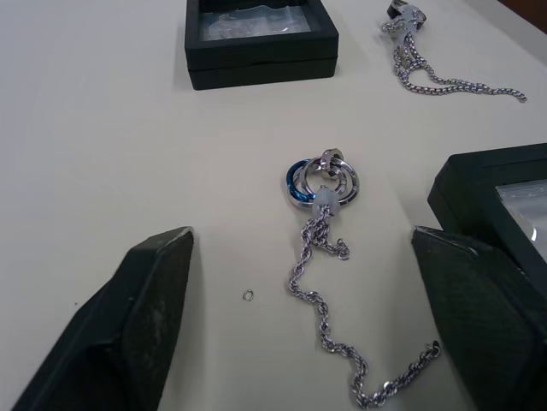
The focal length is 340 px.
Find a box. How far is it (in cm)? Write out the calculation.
Location: (287, 56)
Edges: (185, 44), (338, 44)
Span in pixels = 338 − 185 = 153 px
Actual span ≈ 6.9 cm
Distance from the camera = focal length × actual span / span in pixels = 340 × 6.9 / 153 = 15.3 cm
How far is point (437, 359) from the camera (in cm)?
8.4
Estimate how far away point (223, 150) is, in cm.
13.3
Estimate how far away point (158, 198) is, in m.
0.12
